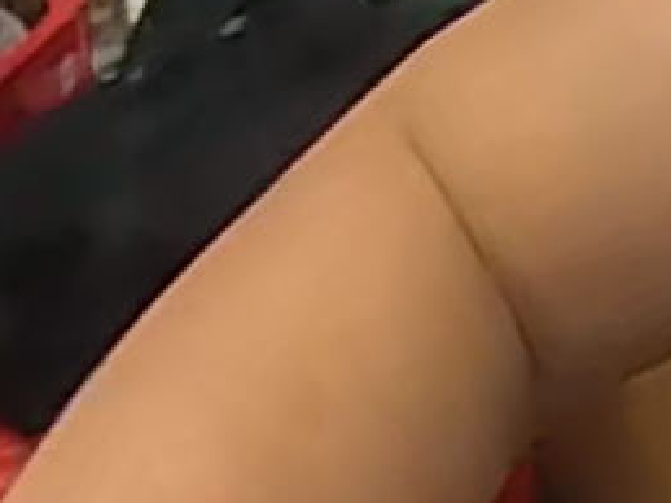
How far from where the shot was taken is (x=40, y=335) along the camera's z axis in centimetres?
69.1

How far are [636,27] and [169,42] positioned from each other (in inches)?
14.88

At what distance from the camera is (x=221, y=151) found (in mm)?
674

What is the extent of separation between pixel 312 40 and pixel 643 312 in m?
0.359

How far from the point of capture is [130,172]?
0.674m

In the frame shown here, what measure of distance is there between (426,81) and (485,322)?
0.053 metres

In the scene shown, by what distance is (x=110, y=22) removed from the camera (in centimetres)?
84.8

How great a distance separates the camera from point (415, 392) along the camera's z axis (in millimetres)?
348

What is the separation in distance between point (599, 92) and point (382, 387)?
0.221ft

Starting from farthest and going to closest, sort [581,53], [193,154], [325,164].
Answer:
[193,154], [325,164], [581,53]

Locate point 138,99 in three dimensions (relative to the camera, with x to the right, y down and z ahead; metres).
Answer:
(-0.074, -0.057, 0.689)

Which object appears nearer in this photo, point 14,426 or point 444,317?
point 444,317

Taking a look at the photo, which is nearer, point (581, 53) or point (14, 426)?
point (581, 53)

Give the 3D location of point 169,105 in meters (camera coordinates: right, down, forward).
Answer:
(-0.062, -0.055, 0.687)

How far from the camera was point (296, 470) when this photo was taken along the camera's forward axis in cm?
33.8

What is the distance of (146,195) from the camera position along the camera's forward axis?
0.671 m

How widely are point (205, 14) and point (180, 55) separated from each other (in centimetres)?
2.2

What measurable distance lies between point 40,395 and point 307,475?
380 mm

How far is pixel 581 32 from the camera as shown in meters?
0.348

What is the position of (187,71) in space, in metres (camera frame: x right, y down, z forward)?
(-0.055, -0.068, 0.692)

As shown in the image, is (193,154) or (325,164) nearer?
(325,164)

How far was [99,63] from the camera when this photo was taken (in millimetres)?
861

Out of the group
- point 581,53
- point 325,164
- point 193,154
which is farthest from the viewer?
point 193,154
